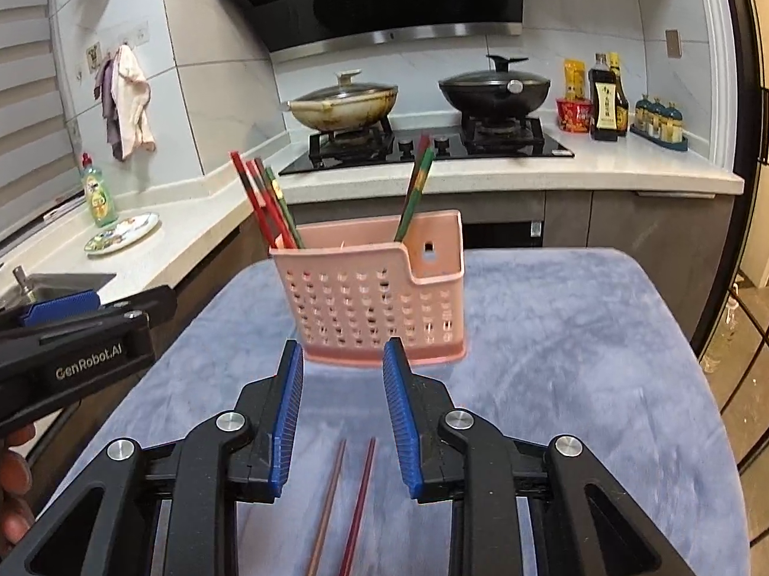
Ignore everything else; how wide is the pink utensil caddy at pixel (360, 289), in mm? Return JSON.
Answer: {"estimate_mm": 178}
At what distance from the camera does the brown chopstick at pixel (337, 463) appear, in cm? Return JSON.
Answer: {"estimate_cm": 29.0}
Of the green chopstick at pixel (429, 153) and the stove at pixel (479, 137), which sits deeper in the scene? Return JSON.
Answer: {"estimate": "stove"}
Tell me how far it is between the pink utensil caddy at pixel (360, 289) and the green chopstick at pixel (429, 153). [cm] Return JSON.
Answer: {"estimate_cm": 14.2}
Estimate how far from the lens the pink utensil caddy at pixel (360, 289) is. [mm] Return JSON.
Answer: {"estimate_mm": 347}
